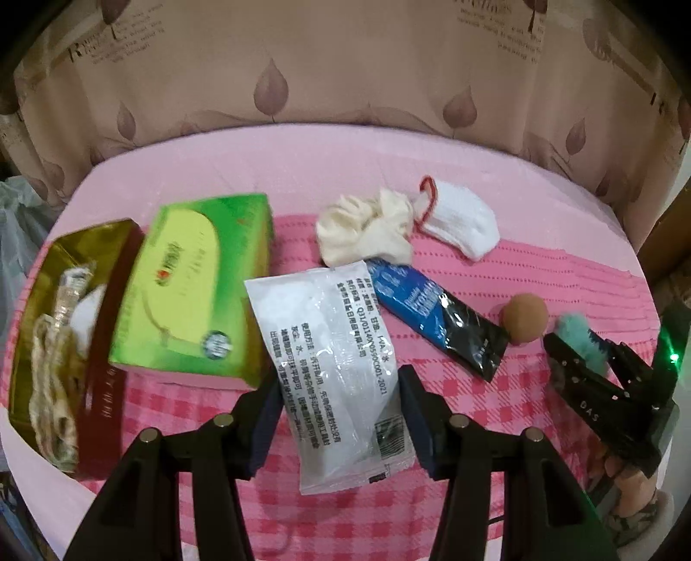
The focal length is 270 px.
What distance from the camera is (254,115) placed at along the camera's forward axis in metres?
0.321

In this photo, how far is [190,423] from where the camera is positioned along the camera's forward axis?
15.5cm

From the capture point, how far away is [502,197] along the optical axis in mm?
290

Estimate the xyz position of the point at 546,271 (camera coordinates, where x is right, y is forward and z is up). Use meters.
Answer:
(0.239, 0.240, 0.030)

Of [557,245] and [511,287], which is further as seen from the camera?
[557,245]

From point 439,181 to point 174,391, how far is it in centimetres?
30.1

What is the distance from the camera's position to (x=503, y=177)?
0.312 meters

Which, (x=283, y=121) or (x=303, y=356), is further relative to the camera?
(x=283, y=121)

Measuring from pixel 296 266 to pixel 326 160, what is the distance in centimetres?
16.7

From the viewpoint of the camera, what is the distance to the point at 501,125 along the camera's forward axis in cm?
28.9

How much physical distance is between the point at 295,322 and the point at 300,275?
0.075 ft

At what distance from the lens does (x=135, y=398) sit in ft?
0.518

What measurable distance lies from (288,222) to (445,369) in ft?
0.613

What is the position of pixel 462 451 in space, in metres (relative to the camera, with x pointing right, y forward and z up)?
(0.035, 0.060, -0.044)

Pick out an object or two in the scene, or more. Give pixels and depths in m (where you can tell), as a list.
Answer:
- green tissue box (189,294): 0.134 m
- open gold box (64,327)
- clear-and-white plastic packet (332,345)
- pom-pom (574,327)

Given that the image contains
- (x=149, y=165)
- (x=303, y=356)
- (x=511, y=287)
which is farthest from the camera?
(x=149, y=165)

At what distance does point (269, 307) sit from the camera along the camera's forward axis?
0.112m

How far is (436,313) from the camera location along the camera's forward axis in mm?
193
